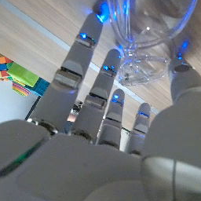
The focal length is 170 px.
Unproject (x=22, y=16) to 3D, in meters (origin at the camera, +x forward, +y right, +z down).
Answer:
(0.209, -0.078, -0.082)

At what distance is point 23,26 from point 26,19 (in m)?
0.020

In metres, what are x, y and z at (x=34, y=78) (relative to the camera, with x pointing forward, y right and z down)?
(0.568, -0.183, -0.060)

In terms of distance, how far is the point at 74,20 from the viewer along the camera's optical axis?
165 mm

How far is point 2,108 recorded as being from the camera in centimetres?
196.0

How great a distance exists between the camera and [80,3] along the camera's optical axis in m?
0.140

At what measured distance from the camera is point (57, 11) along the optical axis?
16.6 centimetres

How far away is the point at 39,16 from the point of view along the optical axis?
19.1cm

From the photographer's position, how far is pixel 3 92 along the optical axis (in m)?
1.974

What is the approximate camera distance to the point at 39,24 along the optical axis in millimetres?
206

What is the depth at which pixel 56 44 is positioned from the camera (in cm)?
22.8

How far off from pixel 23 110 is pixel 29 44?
1860 millimetres

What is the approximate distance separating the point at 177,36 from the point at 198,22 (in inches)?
0.61

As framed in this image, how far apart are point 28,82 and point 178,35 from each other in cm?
52.6

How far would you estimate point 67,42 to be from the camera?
0.683 feet

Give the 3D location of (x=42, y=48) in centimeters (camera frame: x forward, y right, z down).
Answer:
(26.2, -7.4, -6.5)
